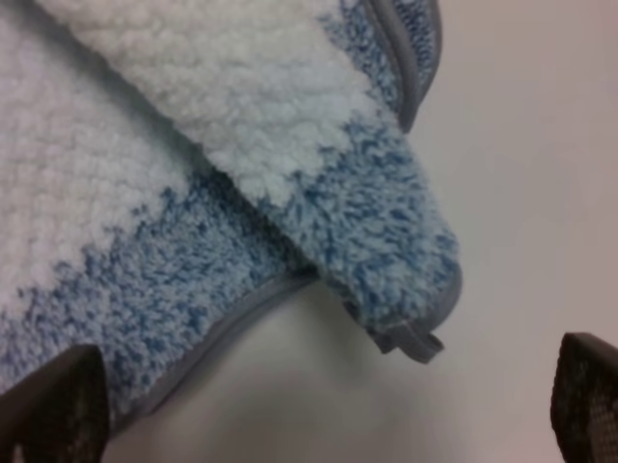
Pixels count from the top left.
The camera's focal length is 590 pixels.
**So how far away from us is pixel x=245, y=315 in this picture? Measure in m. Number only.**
0.183

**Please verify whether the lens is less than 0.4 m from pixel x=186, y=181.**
yes

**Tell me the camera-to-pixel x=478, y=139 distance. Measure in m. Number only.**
0.219

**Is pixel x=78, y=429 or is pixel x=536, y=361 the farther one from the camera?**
pixel x=536, y=361

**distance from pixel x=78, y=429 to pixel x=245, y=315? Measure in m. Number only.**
0.085

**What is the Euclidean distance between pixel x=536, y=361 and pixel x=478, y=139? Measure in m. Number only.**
0.107

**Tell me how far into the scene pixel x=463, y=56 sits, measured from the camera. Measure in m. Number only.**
0.207

